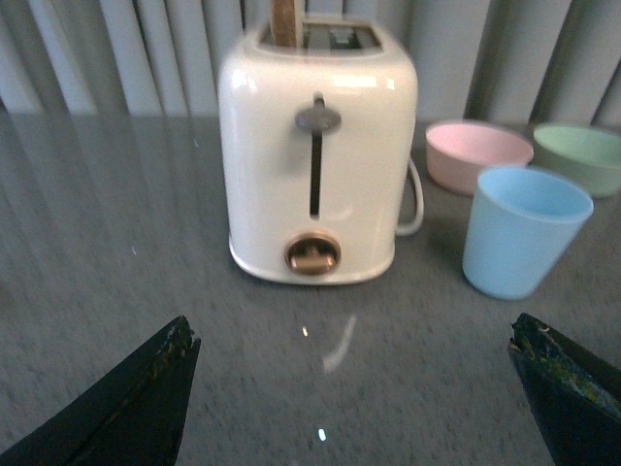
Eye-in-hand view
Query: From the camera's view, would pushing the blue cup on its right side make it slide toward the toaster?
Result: Yes
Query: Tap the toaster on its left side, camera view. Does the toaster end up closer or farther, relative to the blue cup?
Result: Closer
